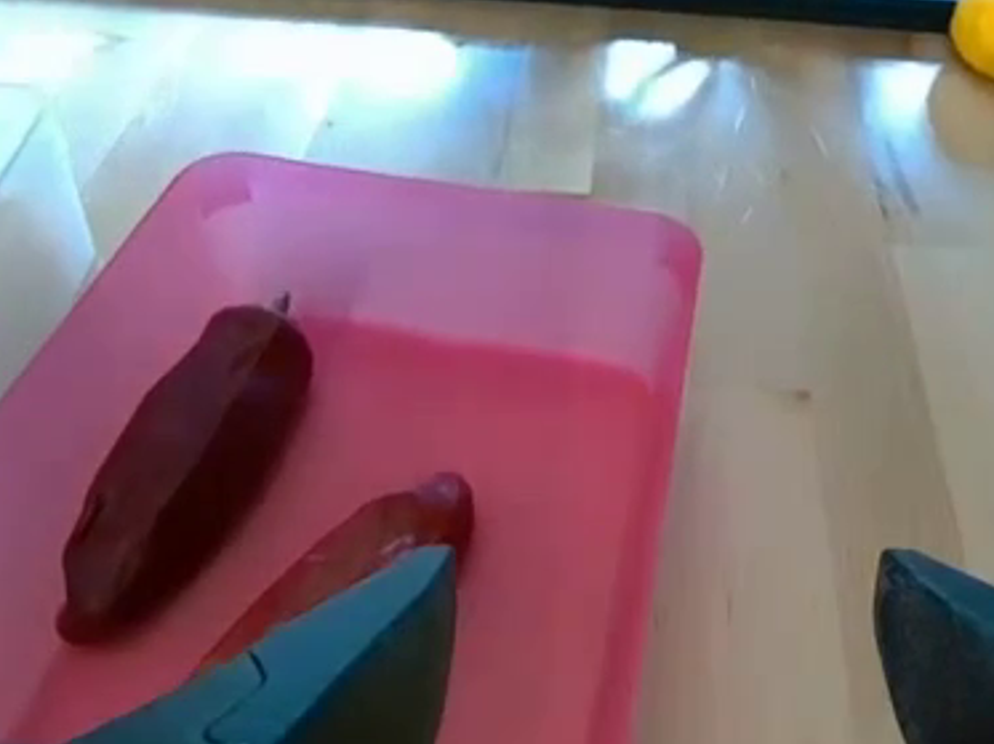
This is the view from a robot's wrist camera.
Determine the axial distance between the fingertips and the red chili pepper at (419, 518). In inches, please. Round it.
Something like 6 in.
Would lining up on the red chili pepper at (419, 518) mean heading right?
Nope
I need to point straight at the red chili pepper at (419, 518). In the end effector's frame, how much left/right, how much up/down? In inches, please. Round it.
Move the gripper 2 in to the left and 2 in down.
